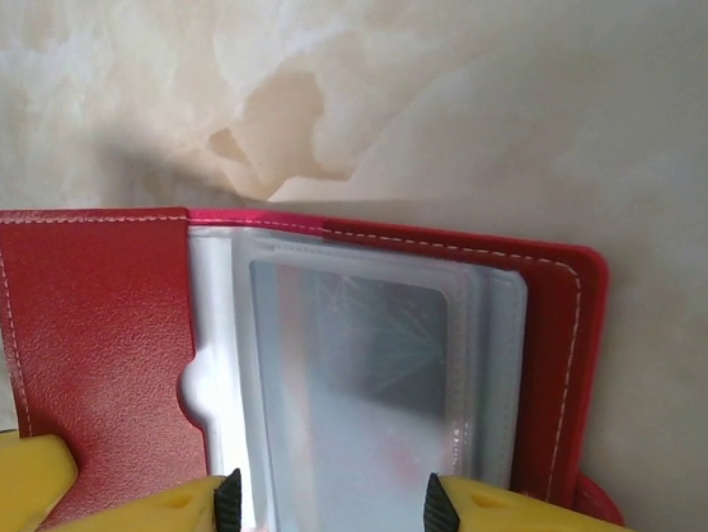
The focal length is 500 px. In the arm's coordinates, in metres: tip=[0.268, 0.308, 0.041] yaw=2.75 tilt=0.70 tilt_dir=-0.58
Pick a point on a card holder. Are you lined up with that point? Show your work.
Card holder: pixel (88, 331)
Going straight down, the gripper lands at: (391, 450)
Error right in the image ≈ -0.086 m
Error up in the image ≈ 0.013 m
Image right, in the arm's axes = (cos(yaw), sin(yaw)) = (cos(2.75), sin(2.75)) = (-0.924, 0.382)
Image up, in the arm's axes = (-sin(yaw), cos(yaw)) = (-0.382, -0.924)
Move = error right · image right + error up · image up = -0.086 · (-0.924, 0.382) + 0.013 · (-0.382, -0.924) = (0.074, -0.045) m
Goal = tip + move = (0.268, 0.308) + (0.074, -0.045) = (0.342, 0.263) m
Length of the move = √(0.074² + (-0.045)²) = 0.087 m
Lined up (within 0.02 m)? 0.087 ≥ 0.02, so no
